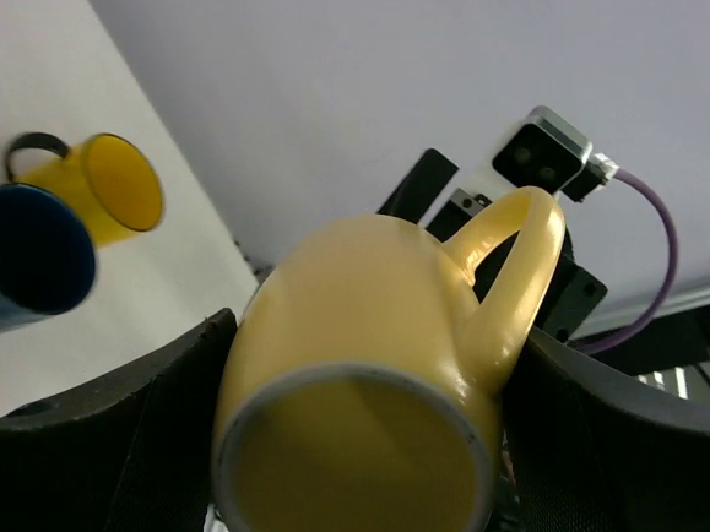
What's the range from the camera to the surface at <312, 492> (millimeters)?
Approximately 95 millimeters.

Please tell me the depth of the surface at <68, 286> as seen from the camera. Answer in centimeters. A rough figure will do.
Approximately 35 centimeters.

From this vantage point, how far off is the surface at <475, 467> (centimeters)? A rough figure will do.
Approximately 9 centimeters.

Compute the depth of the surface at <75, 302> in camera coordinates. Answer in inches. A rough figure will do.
Approximately 13 inches.

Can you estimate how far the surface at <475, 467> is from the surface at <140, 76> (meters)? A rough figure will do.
Approximately 0.74 meters.

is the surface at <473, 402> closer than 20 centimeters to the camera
Yes.

